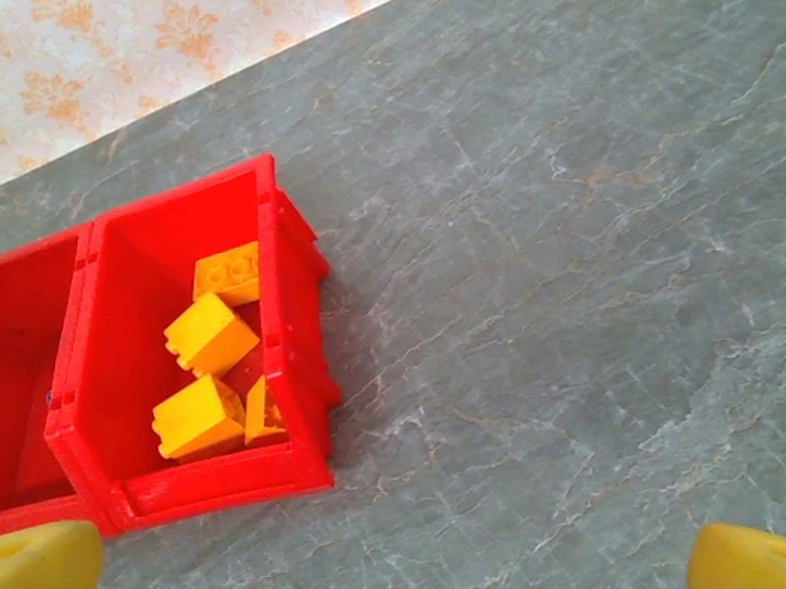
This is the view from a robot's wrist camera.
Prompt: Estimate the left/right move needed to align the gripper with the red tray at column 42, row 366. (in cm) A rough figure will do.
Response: In the left-right direction, the red tray at column 42, row 366 is displaced from the claw by 26 cm left.

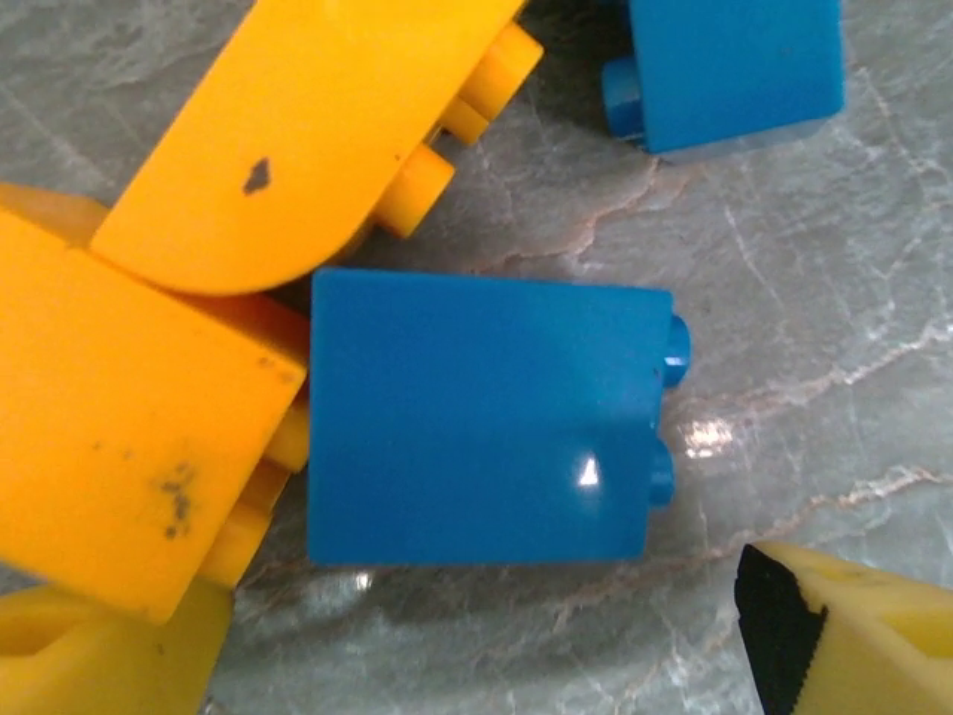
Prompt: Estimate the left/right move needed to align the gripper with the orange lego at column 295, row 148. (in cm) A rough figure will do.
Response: In the left-right direction, the orange lego at column 295, row 148 is displaced from the claw by 2 cm left.

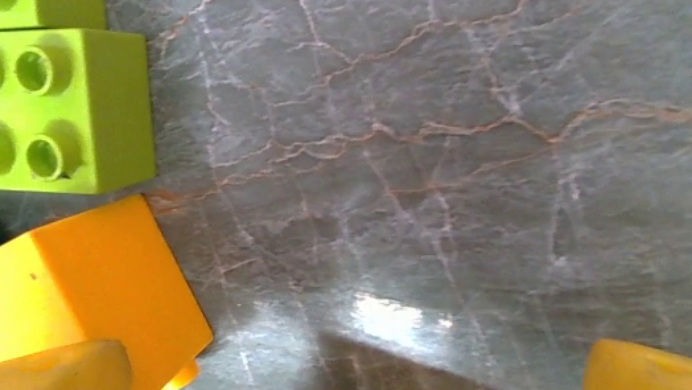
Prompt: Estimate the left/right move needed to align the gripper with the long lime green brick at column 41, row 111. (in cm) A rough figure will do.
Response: In the left-right direction, the long lime green brick at column 41, row 111 is displaced from the claw by 6 cm left.

